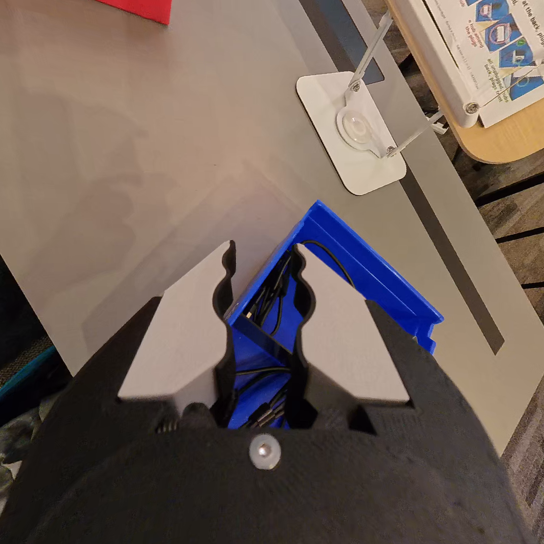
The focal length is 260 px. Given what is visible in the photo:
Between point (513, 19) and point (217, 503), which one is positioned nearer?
point (217, 503)

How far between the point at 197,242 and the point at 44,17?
319 millimetres

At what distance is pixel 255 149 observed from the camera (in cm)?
38.6

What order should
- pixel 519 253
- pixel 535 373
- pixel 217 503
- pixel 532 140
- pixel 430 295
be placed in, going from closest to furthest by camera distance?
pixel 217 503, pixel 532 140, pixel 430 295, pixel 535 373, pixel 519 253

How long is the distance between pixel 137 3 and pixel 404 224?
515mm

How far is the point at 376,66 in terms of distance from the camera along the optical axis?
1.801ft

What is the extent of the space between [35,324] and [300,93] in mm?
521

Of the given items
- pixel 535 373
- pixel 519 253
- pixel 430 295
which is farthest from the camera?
pixel 519 253

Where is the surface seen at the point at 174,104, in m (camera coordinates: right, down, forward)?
(-0.132, -0.225, 0.347)

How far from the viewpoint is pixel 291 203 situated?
39.3cm

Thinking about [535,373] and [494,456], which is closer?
[494,456]

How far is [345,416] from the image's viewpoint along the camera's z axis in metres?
0.064

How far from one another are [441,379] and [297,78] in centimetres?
52.3

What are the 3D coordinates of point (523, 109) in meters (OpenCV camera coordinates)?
(0.281, -0.182, 0.304)

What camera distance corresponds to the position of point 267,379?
0.321m

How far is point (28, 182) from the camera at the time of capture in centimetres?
26.2

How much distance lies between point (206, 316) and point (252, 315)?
0.716ft

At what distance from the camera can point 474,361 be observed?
19.02 inches

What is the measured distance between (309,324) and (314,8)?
2.213 feet

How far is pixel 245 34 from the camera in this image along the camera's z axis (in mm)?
422

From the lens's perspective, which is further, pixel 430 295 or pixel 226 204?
pixel 430 295

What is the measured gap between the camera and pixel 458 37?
0.992 feet

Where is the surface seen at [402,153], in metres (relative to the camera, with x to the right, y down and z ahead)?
(0.254, -0.234, 0.525)
